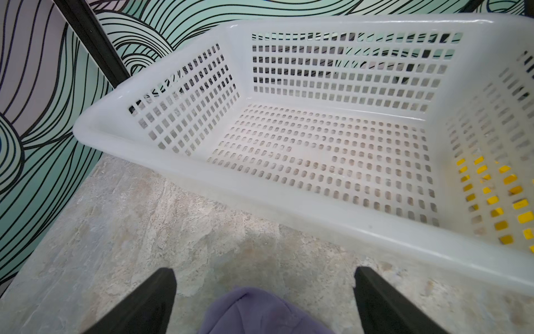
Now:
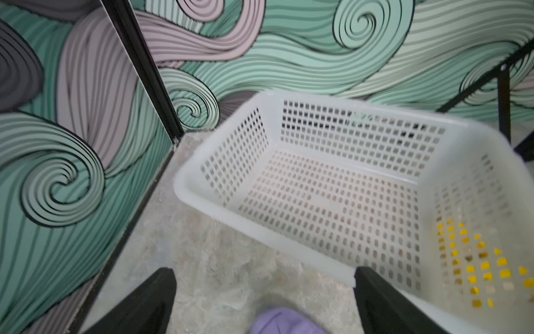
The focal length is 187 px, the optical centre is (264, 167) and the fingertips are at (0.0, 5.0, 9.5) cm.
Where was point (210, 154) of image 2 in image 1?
[143, 92]
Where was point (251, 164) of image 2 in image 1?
[216, 119]
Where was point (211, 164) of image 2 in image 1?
[148, 107]
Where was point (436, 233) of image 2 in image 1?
[457, 172]
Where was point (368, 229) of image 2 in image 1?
[366, 177]
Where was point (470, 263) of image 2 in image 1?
[516, 198]
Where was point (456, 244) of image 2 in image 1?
[489, 177]
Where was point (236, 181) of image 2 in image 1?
[194, 136]
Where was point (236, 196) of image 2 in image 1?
[195, 156]
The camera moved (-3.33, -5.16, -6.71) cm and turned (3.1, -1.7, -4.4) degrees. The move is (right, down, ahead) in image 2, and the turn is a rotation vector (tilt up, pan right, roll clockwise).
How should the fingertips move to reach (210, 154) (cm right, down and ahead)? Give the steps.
Match in image 1: (143, 92)
Lens distortion: small
With the camera's turn undone = (143, 92) rotated by (-3.1, 1.7, 4.4) degrees = (159, 96)
Shift in y = 96 − 154 = -58 px
Pixels from centre = 96 − 167 = -71 px
Depth = (focal length × move down − pixels from centre × move ahead) / shift = (187 × (-5.16) − (-71) × (-6.71)) / (-58) = (-964.92 − 476.41) / (-58) = -1441.33 / (-58) = 24.9 cm
Right of the camera = (x − centre x) × depth / focal length = (210 − 264) × 24.9 / 187 = -7.2 cm
Down from the camera = (y − centre y) × depth / focal length = (154 − 167) × 24.9 / 187 = -1.7 cm
From the fingertips = (right, down, depth) − fingertips = (-7.2, -1.7, 24.9) − (0.0, 5.0, 9.5) = (-7.2, -6.7, 15.4) cm
Between the fingers? no
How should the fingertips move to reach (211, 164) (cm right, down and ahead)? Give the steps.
Match in image 1: (148, 107)
Lens distortion: small
With the camera's turn undone = (148, 107) rotated by (-3.1, 1.7, 4.4) degrees = (162, 111)
Shift in y = 111 − 164 = -53 px
Pixels from centre = 111 − 167 = -56 px
Depth = (focal length × move down − pixels from centre × move ahead) / shift = (187 × (-5.16) − (-56) × (-6.71)) / (-53) = (-964.92 − 375.76) / (-53) = -1340.68 / (-53) = 25.3 cm
Right of the camera = (x − centre x) × depth / focal length = (211 − 264) × 25.3 / 187 = -7.2 cm
Down from the camera = (y − centre y) × depth / focal length = (164 − 167) × 25.3 / 187 = -0.4 cm
From the fingertips = (right, down, depth) − fingertips = (-7.2, -0.4, 25.3) − (0.0, 5.0, 9.5) = (-7.2, -5.4, 15.8) cm
Between the fingers? no
